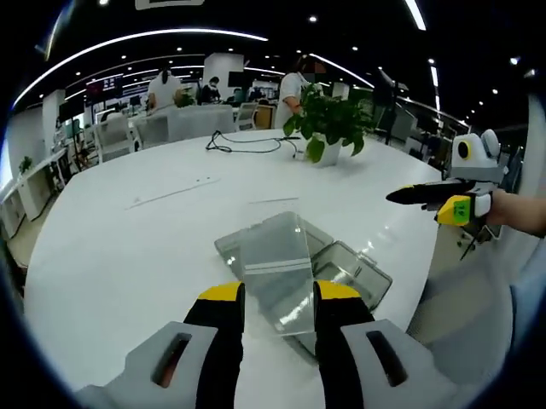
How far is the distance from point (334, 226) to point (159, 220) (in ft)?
1.29

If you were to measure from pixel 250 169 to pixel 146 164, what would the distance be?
1.487ft

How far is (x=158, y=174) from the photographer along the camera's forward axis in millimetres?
522

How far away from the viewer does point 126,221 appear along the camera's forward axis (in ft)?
1.03

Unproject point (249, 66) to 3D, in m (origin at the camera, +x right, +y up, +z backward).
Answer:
(-0.846, 4.190, -4.303)

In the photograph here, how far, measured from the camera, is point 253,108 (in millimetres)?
2745

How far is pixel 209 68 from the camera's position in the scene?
387.5cm

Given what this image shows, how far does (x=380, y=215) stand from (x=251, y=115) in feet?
9.62

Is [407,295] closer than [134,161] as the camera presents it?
Yes

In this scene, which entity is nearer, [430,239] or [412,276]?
[412,276]

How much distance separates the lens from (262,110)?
12.610 ft

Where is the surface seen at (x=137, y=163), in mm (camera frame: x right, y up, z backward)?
(-618, 179, -608)

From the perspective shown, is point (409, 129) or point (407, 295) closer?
point (407, 295)

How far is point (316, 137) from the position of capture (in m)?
0.62

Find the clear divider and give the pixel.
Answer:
(274, 271)

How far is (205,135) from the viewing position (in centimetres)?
103.1

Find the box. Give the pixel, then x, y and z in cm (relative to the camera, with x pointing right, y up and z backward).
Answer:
[345, 266], at (11.4, -10.4, -27.1)

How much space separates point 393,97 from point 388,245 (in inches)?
80.77

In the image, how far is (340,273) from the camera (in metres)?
0.27
